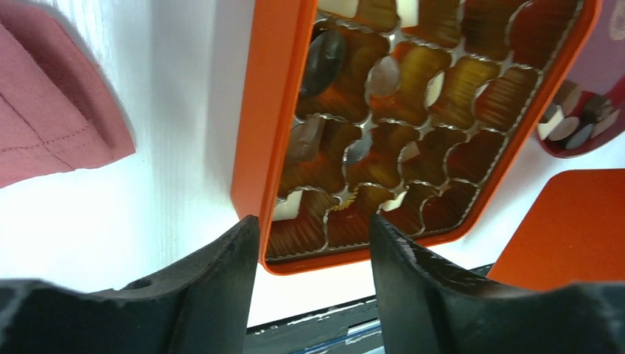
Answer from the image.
Horizontal direction the pink cloth at pixel x=63, y=132 must be moved in the image to align with the gripper: right.
In the frame, the pink cloth at pixel x=63, y=132 relative to the orange compartmented box at pixel x=389, y=114 is on the left.
In distance from the camera, the pink cloth at pixel x=63, y=132 compared with the orange compartmented box at pixel x=389, y=114 is closer.
